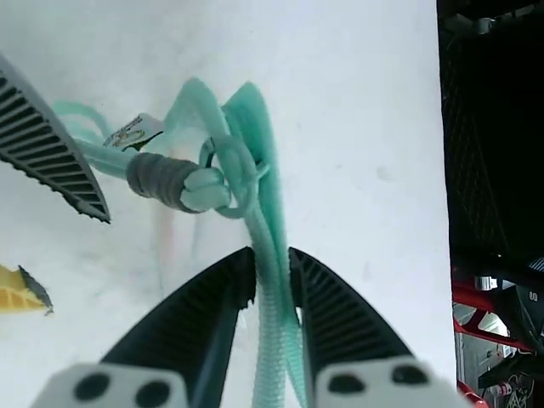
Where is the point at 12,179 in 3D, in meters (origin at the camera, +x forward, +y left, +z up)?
(0.237, 0.166, 0.015)

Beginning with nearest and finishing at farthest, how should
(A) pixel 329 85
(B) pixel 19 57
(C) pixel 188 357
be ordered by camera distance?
(C) pixel 188 357, (B) pixel 19 57, (A) pixel 329 85

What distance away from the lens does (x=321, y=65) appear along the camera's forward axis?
0.328m

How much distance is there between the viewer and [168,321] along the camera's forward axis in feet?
0.324

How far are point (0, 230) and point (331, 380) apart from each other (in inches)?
9.57

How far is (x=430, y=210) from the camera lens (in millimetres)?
405

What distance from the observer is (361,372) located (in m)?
0.079

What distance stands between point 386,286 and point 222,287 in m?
0.304

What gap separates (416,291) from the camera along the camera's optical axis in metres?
0.405

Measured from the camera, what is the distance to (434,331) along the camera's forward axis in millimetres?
424

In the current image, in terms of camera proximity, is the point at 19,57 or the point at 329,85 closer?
the point at 19,57

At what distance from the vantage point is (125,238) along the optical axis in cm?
26.9

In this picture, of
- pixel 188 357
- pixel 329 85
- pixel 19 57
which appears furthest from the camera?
pixel 329 85

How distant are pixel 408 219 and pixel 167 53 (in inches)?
10.66

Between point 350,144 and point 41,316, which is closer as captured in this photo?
point 41,316

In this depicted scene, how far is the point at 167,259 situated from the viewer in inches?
11.16

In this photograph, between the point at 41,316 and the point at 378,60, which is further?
the point at 378,60

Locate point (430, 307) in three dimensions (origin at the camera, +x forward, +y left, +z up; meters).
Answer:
(0.417, -0.162, -0.112)

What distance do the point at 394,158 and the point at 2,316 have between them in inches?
13.29

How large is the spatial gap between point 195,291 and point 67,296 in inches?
7.40

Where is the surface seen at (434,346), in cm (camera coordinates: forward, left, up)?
(42.6, -17.0, -15.7)

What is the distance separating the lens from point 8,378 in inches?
9.59

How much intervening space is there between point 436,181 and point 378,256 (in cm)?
10.5
